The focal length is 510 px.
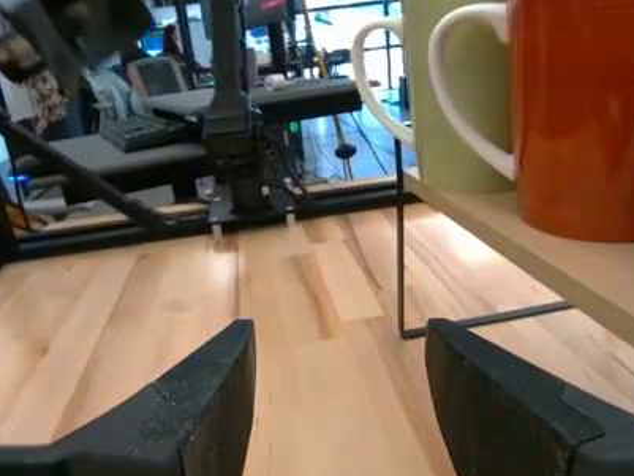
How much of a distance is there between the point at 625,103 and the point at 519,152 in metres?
0.054

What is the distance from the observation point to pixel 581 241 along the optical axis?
23.2 cm

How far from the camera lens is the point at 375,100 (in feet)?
1.155

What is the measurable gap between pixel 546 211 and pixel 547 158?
25mm

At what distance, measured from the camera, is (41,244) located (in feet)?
2.412

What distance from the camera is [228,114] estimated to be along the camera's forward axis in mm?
698

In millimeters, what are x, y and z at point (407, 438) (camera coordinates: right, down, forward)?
(58, 130, 329)

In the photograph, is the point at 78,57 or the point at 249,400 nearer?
the point at 249,400

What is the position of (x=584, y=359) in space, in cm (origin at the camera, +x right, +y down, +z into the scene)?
(20.1, 9.2, 38.8)

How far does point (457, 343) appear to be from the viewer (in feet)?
0.300

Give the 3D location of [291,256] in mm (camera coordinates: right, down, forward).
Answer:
(-32, 24, 634)

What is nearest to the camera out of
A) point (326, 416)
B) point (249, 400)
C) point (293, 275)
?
point (249, 400)

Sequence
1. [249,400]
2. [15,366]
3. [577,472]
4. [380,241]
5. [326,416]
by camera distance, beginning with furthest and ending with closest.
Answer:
[380,241] > [15,366] > [326,416] > [249,400] > [577,472]

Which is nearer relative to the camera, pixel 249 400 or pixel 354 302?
pixel 249 400

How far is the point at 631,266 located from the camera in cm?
20.5

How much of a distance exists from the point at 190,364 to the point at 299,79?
1305 millimetres

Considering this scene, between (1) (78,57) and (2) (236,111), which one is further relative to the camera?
(2) (236,111)

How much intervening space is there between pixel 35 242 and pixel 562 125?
0.746 metres

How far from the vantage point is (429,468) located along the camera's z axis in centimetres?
30.4

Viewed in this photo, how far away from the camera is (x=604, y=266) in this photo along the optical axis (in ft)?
0.683

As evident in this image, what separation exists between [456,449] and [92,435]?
0.203ft

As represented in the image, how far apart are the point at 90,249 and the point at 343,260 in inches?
15.16

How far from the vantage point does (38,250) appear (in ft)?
2.385
